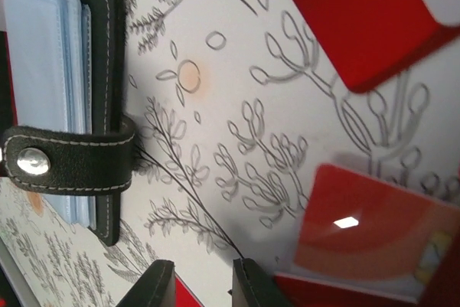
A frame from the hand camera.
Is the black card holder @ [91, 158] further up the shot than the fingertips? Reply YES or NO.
YES.
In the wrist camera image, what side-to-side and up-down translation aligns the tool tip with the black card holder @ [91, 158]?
0.035 m to the left and 0.030 m up.
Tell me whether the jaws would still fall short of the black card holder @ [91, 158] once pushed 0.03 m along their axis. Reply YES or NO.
NO
